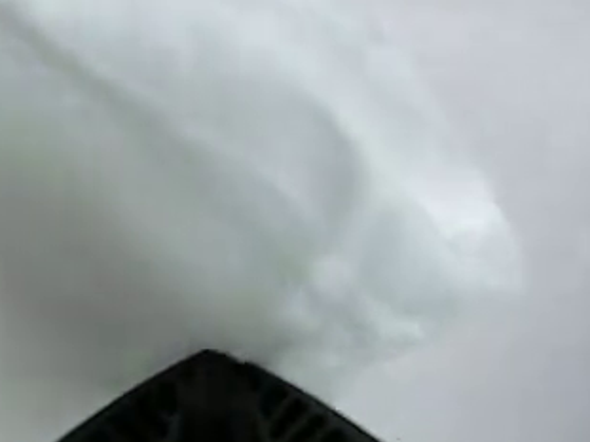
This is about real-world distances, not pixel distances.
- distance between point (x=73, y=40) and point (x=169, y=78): 1.4 cm.
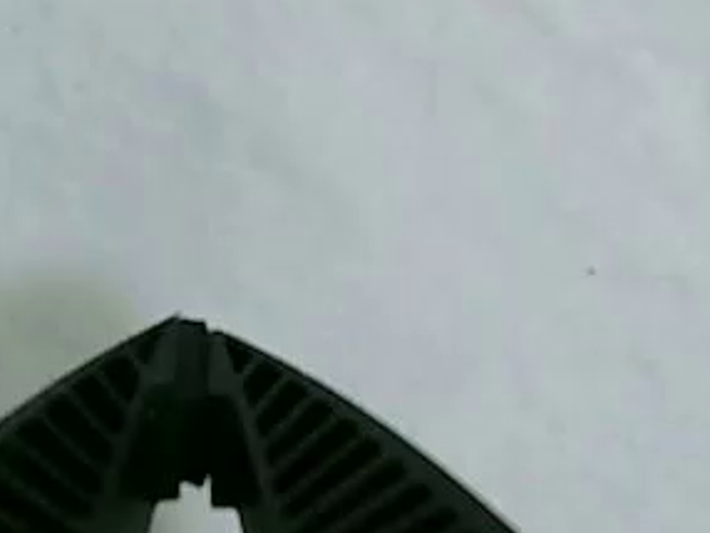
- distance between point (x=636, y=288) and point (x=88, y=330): 6.9 cm.
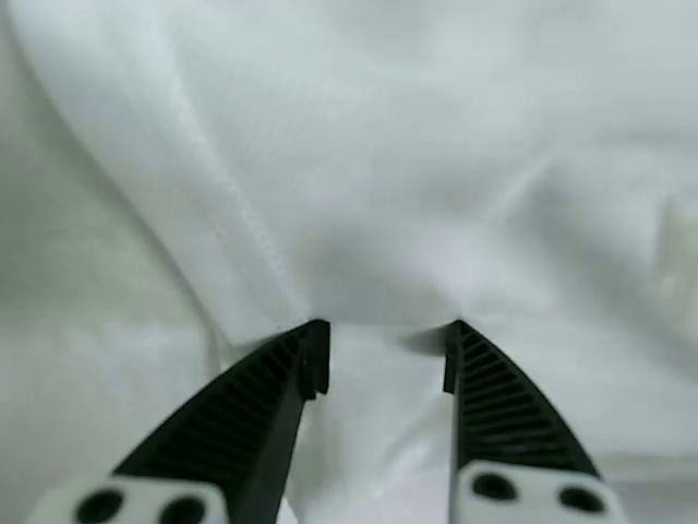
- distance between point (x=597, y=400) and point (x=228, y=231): 13.2 cm.
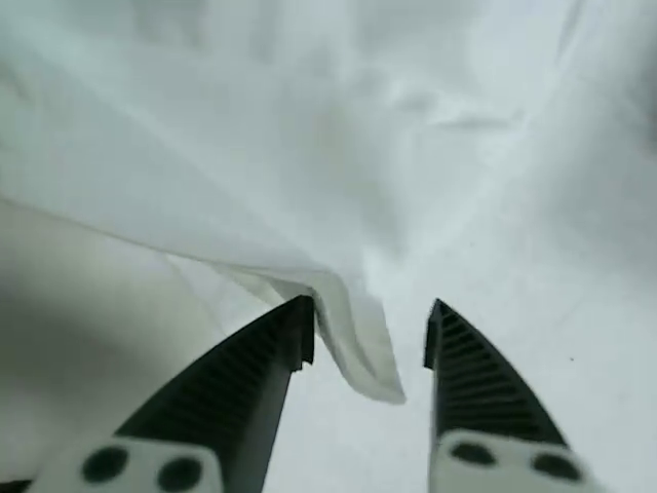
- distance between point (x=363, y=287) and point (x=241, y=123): 6.8 cm.
